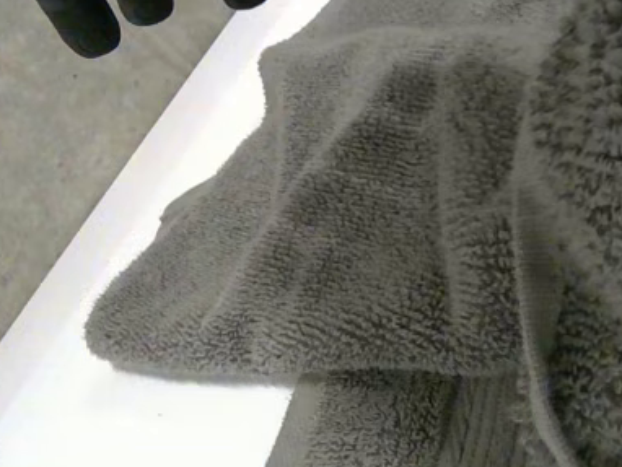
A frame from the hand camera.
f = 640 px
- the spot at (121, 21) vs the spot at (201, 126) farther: spot at (121, 21)
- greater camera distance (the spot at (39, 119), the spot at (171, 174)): spot at (39, 119)
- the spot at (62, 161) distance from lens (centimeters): 62.3
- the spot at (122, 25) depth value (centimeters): 62.9
